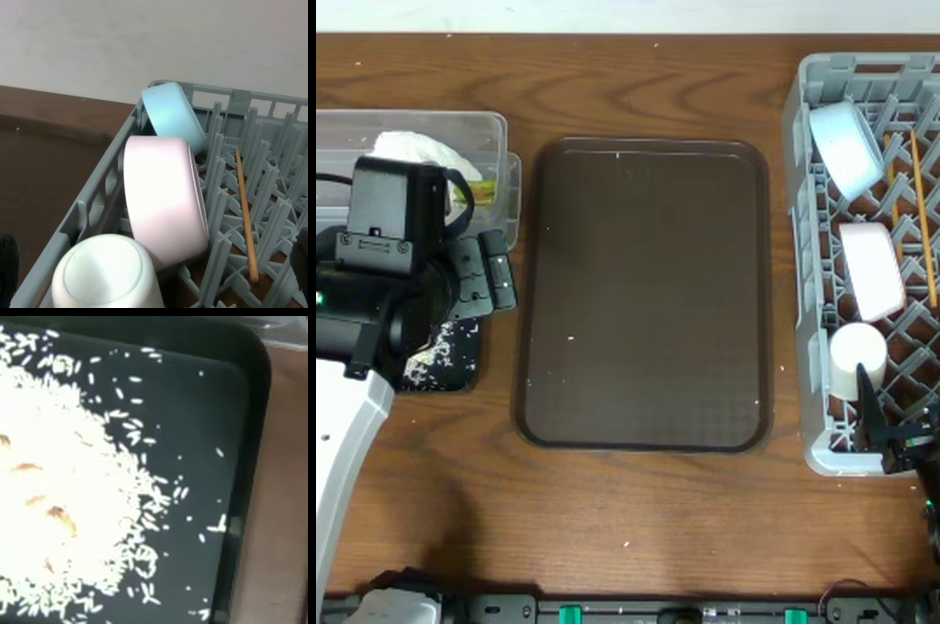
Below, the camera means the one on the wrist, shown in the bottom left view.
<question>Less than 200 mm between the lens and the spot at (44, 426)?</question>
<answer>No</answer>
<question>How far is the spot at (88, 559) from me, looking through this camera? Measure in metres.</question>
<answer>About 0.313 m.</answer>
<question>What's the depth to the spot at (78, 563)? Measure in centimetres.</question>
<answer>Around 31.4 cm.</answer>
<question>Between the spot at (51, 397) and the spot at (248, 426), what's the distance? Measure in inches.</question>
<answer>About 4.2 in, straight-line.</answer>
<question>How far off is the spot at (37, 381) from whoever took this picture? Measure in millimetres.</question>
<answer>Looks like 326 mm.</answer>
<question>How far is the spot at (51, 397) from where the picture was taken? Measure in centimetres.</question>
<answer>Approximately 32.4 cm.</answer>
